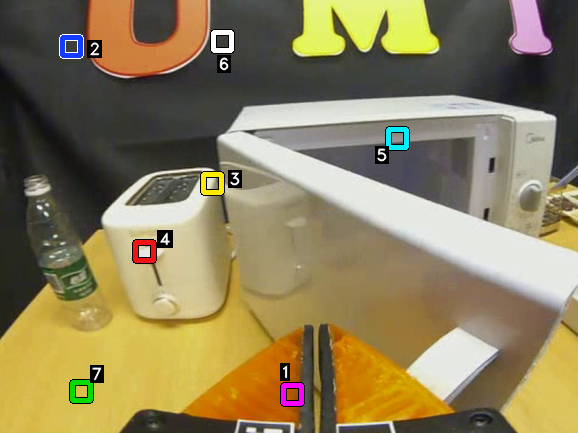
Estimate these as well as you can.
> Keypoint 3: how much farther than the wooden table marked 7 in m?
That's about 0.181 metres.
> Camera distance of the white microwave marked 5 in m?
Roughly 0.367 metres from the viewpoint.
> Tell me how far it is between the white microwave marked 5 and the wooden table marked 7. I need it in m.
Roughly 0.472 metres in a straight line.
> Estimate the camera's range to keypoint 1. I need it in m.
0.101 metres, roughly.
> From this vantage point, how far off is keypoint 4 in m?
I'd estimate 0.371 metres.
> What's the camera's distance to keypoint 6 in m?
It's about 0.639 metres away.
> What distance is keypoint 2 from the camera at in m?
Roughly 0.571 metres from the viewpoint.
